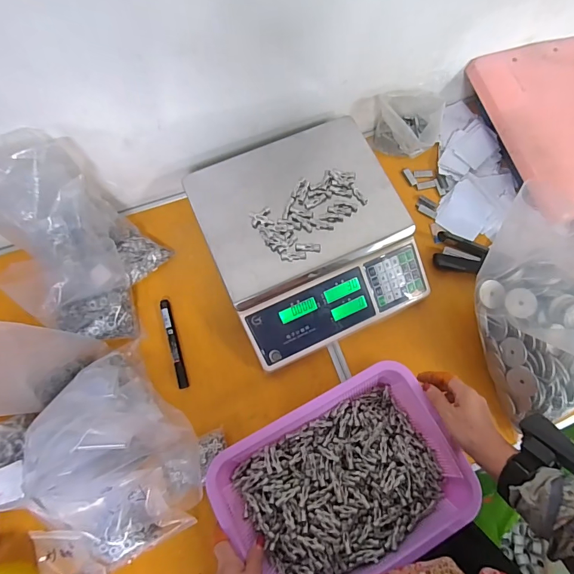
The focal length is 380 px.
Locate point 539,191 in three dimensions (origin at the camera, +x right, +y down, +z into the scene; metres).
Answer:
(0.406, -0.153, 0.562)

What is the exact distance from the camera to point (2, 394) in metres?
0.519

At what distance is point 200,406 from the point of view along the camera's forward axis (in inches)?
23.60

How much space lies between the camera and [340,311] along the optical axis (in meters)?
0.577

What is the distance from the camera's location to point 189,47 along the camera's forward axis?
46.6cm

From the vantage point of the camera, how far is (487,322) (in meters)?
0.532

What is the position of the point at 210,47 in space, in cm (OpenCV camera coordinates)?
(-8.9, -28.9, 47.3)

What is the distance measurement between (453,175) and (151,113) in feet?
1.645

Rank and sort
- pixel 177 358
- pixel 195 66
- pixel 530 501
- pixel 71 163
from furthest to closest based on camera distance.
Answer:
pixel 177 358 > pixel 71 163 > pixel 195 66 > pixel 530 501

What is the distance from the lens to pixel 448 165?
66.7 centimetres

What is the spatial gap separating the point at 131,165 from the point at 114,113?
0.343ft

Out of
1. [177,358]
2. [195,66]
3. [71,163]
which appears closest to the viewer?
[195,66]

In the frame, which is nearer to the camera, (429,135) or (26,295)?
(26,295)

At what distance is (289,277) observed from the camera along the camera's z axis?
1.792 feet

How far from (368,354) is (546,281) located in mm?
287

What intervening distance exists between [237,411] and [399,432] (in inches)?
9.72

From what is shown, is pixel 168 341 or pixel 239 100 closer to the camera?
pixel 239 100

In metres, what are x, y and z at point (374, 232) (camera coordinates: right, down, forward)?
(0.133, -0.081, 0.555)

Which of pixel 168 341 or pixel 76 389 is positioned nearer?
pixel 76 389

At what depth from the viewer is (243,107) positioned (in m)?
0.572

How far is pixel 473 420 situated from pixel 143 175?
0.603 m

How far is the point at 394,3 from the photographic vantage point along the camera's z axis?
48.6 centimetres

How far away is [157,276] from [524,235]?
24.02 inches
